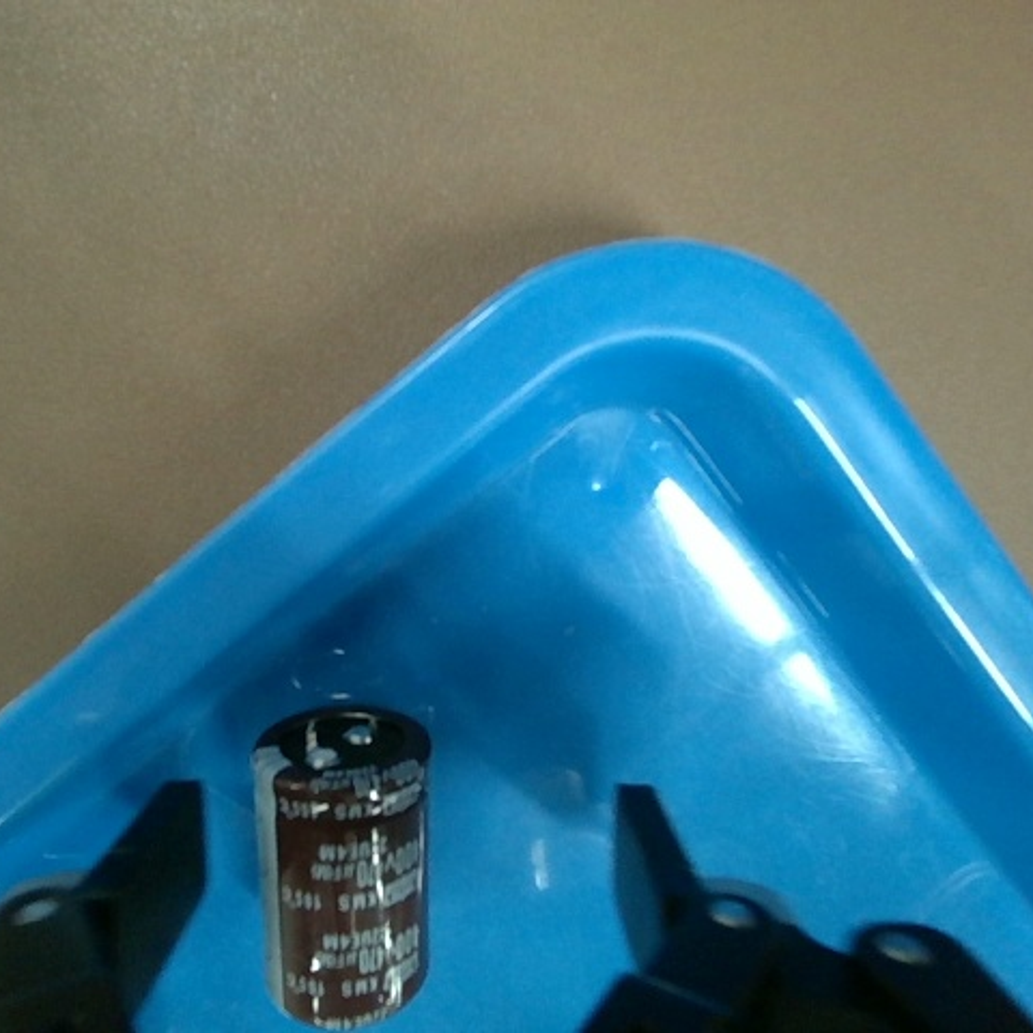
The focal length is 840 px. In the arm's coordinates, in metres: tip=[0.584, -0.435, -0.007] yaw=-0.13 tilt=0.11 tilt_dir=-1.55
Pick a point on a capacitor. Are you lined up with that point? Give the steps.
Capacitor: pixel (336, 769)
Spot straight below the gripper: (408, 841)
Offset right in the image ≈ -0.010 m
Offset up in the image ≈ 0.029 m
Image right, in the arm's axes = (cos(yaw), sin(yaw)) = (cos(-0.13), sin(-0.13)) = (0.992, -0.130)
Image up, in the arm's axes = (-sin(yaw), cos(yaw)) = (0.130, 0.992)
Move = offset right × image right + offset up × image up = -0.010 × (0.992, -0.130) + 0.029 × (0.130, 0.992) = (-0.006, 0.030) m
Target = tip + move = (0.584, -0.435) + (-0.006, 0.030) = (0.578, -0.405) m
Distance to move = √((-0.006)² + 0.030²) = 0.031 m
Lined up (within 0.02 m)? 0.031 ≥ 0.02, so no
